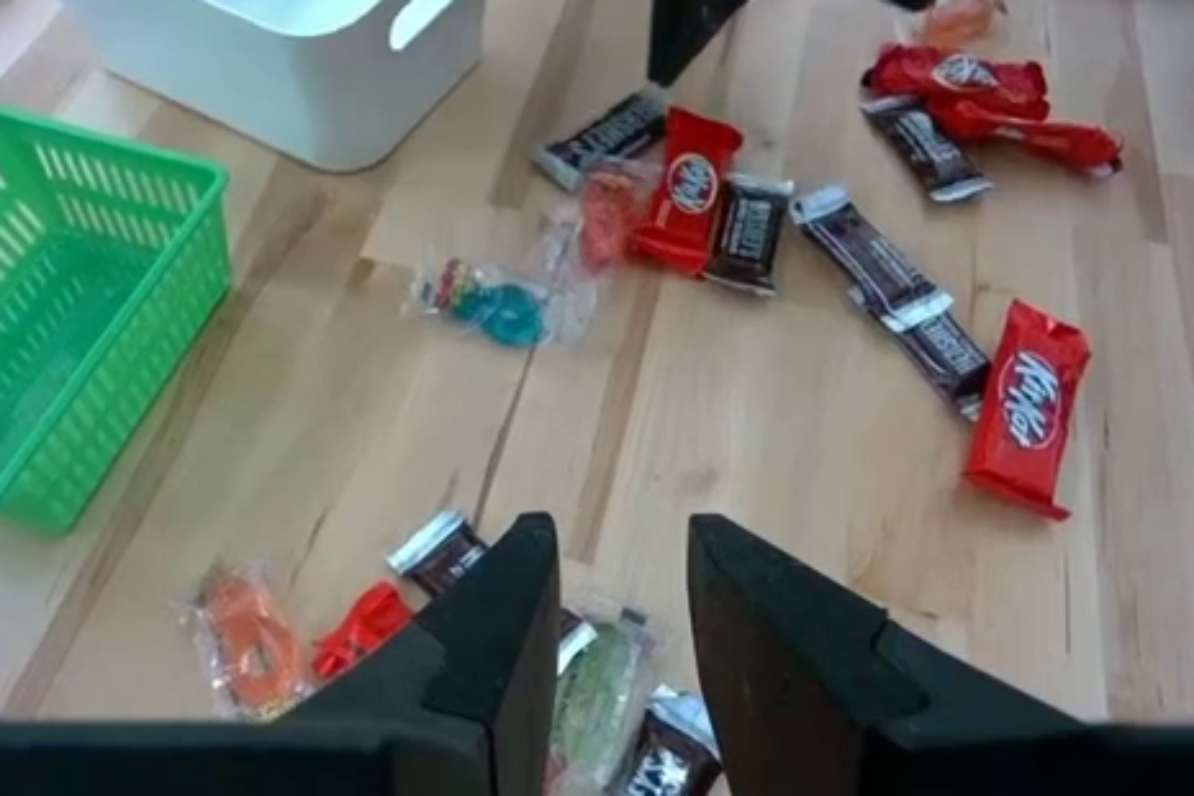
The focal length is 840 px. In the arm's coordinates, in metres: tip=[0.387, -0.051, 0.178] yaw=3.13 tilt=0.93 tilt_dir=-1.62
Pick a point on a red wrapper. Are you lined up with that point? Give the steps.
Red wrapper: pixel (1041, 358)
Spot straight below the gripper: (558, 776)
Error right in the picture ≈ 0.189 m
Error up in the picture ≈ 0.147 m
Picture right, in the arm's axes = (cos(yaw), sin(yaw)) = (cos(3.13), sin(3.13)) = (-1.000, 0.012)
Picture up, in the arm's axes = (-sin(yaw), cos(yaw)) = (-0.012, -1.000)
Move = error right × picture right + error up × picture up = 0.189 × (-1.000, 0.012) + 0.147 × (-0.012, -1.000) = (-0.191, -0.145) m
Target = tip + move = (0.387, -0.051) + (-0.191, -0.145) = (0.196, -0.196) m
Length of the move = √((-0.191)² + (-0.145)²) = 0.240 m
Lined up (within 0.02 m)? 0.240 ≥ 0.02, so no
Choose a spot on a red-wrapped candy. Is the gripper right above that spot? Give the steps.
Red-wrapped candy: pixel (704, 139)
Spot straight below the gripper: (558, 776)
Error right in the picture ≈ 0.071 m
Error up in the picture ≈ 0.276 m
Picture right, in the arm's axes = (cos(yaw), sin(yaw)) = (cos(3.13), sin(3.13)) = (-1.000, 0.012)
Picture up, in the arm's axes = (-sin(yaw), cos(yaw)) = (-0.012, -1.000)
Move = error right × picture right + error up × picture up = 0.071 × (-1.000, 0.012) + 0.276 × (-0.012, -1.000) = (-0.074, -0.275) m
Target = tip + move = (0.387, -0.051) + (-0.074, -0.275) = (0.313, -0.326) m
Length of the move = √((-0.074)² + (-0.275)²) = 0.285 m
Lined up (within 0.02 m)? 0.285 ≥ 0.02, so no
